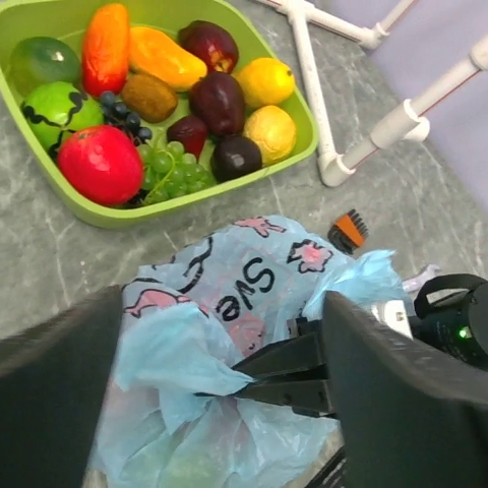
<question>Looking at this image, which object is farther from the gripper's fingertips: the bag seen at (188, 436) or the green fruit seen at (45, 61)?
[A] the bag
[B] the green fruit</question>
<answer>[B]</answer>
<question>To place the green fruit seen at (45, 61) at the red apple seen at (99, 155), would a person move it down or up in the picture?
[A] down
[B] up</question>
<answer>[A]</answer>
<question>quick one: does the red apple move right or left to get to the bag seen at (188, 436)?
[A] left
[B] right</question>
<answer>[B]</answer>
